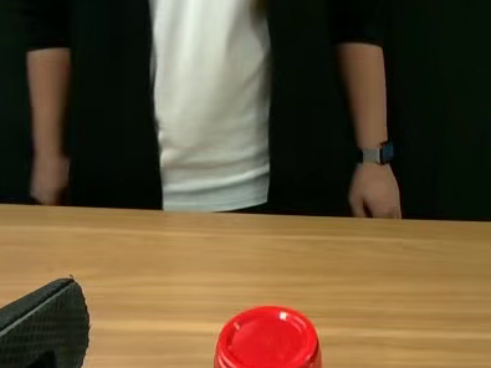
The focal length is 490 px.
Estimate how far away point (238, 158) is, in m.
0.71
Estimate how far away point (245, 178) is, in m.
0.72
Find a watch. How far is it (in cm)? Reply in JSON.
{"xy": [382, 154], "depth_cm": 72.3}
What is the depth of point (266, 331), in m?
0.31
